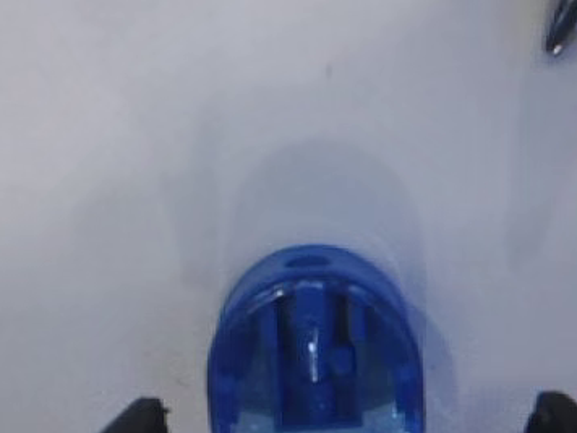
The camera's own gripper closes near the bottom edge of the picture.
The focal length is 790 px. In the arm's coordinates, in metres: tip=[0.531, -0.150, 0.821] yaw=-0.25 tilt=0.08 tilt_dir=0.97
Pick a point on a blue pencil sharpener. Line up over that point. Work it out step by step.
Blue pencil sharpener: pixel (313, 359)
Spot straight below the gripper: (340, 381)
Error right in the picture: about -0.005 m
Error up in the picture: about 0.004 m
Picture right, in the arm's axes = (cos(yaw), sin(yaw)) = (cos(-0.25), sin(-0.25)) = (0.969, -0.247)
Picture up, in the arm's axes = (-sin(yaw), cos(yaw)) = (0.247, 0.969)
Move = error right * picture right + error up * picture up = -0.005 * (0.969, -0.247) + 0.004 * (0.247, 0.969) = (-0.004, 0.005) m
New position = tip + move = (0.531, -0.150) + (-0.004, 0.005) = (0.527, -0.145) m
Length of the move = sqrt((-0.004)^2 + 0.005^2) = 0.006 m
Lined up before the move (within 0.02 m)? 0.006 < 0.02, so yes
